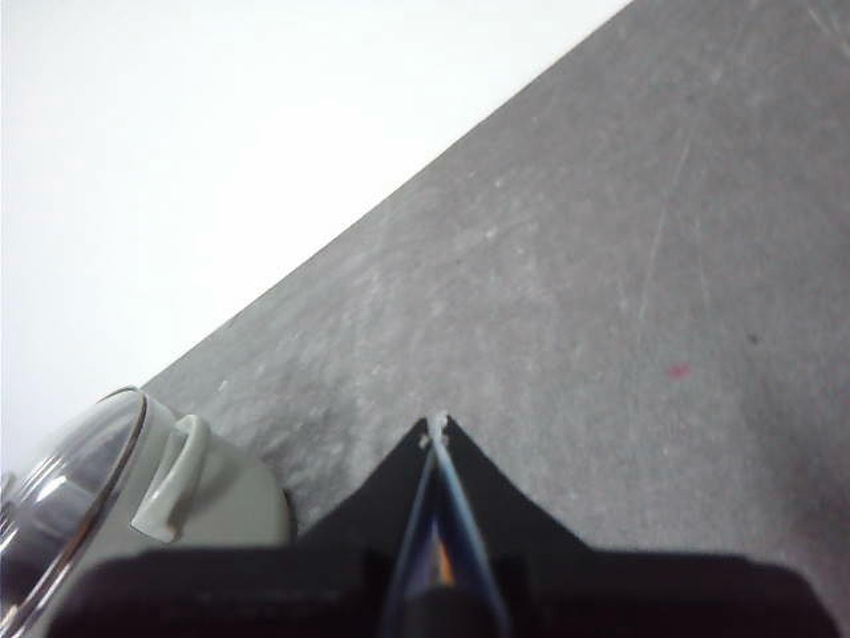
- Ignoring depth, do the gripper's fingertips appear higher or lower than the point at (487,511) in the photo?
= higher
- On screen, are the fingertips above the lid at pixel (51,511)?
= yes
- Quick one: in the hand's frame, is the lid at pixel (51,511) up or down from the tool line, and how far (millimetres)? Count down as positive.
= 223
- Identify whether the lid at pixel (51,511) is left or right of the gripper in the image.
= left
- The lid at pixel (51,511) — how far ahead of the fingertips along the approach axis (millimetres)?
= 249
